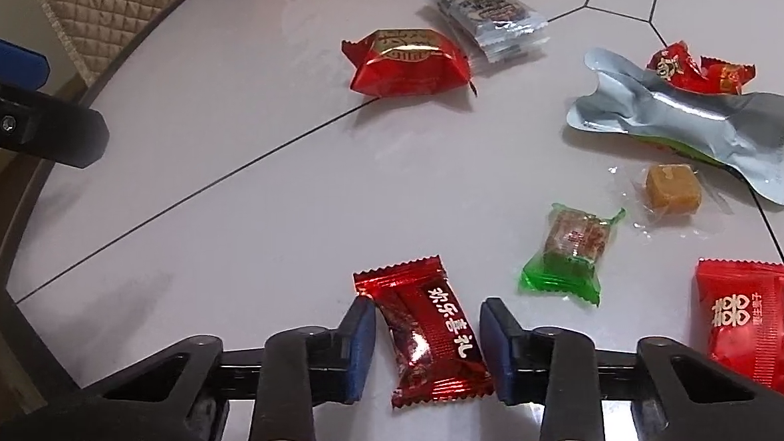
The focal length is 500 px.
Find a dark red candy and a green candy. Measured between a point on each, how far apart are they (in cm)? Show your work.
Dark red candy: pixel (433, 338), depth: about 16.1 cm
Green candy: pixel (569, 256), depth: about 17.2 cm
Offset across the image: about 5.5 cm
Depth offset = 17.2 - 16.1 = 1.1 cm
Straight-line distance = sqrt(offset across the image^2 + depth offset^2) = sqrt(5.5^2 + 1.1^2) = 5.6 cm
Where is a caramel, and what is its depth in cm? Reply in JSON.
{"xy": [672, 186], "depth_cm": 18.7}
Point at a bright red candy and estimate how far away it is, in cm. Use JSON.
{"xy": [754, 326], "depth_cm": 13.1}
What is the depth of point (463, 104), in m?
0.254
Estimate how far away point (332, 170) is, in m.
0.235
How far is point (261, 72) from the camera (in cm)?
29.7
